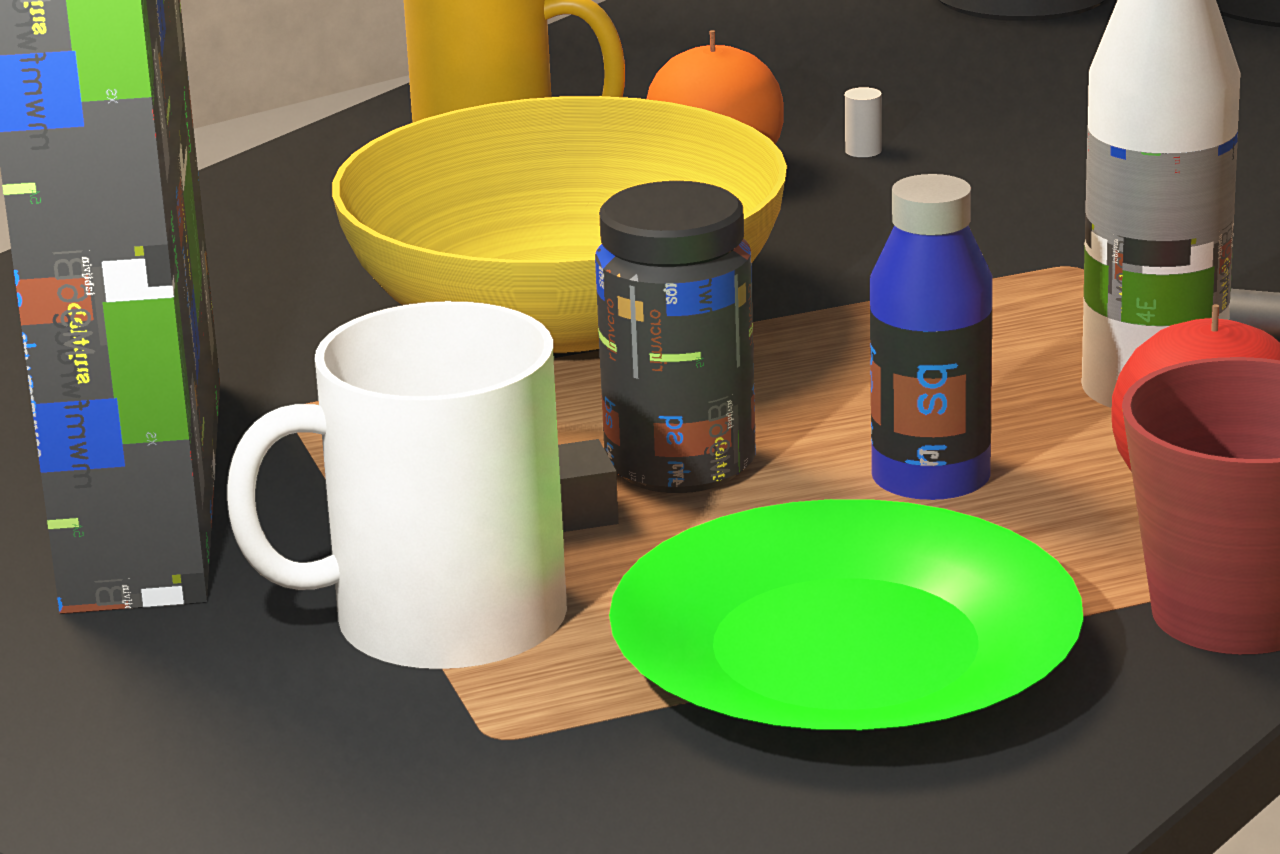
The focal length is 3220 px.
Give an estimate of the distance between the mug at pixel 428,484 and pixel 752,591. [centimeters]
Answer: 13.9
Of the cap at pixel 863,122 and the jar at pixel 676,336, which sits deeper in the scene?
Answer: cap
Is pixel 519,52 farther from the camera than the plate at pixel 846,614?
Answer: yes
Seen from the camera, which is farther off, the mug at pixel 428,484 or pixel 1275,848?
Answer: pixel 1275,848
Kindly provide the distance between pixel 949,559 and the jar at pixel 676,336. [centimeters]
Answer: 13.9
From where this photo was taken, how far away is pixel 161,264? [centimeters]
Answer: 114.9
what is distance of pixel 752,591 to the camera
[centimeters]
Answer: 119.1
Estimate how far from the lens pixel 949,559 is. [centimeters]
Answer: 119.5
